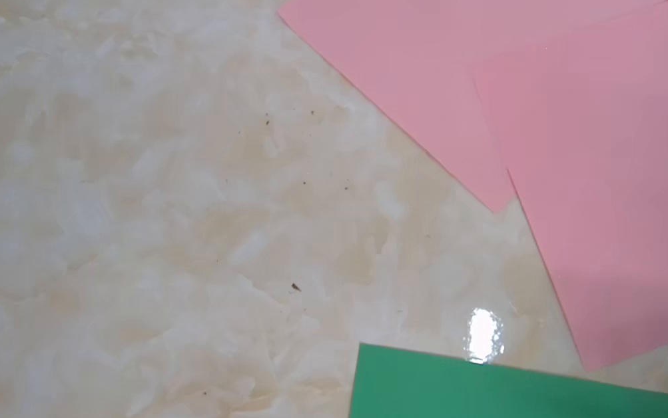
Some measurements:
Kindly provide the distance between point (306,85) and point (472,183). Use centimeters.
11.9 centimeters
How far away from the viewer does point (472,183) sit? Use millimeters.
266 millimeters
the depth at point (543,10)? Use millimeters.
296 millimeters
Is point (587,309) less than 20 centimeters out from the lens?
No
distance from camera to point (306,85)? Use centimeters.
29.3 centimeters
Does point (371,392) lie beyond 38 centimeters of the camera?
No
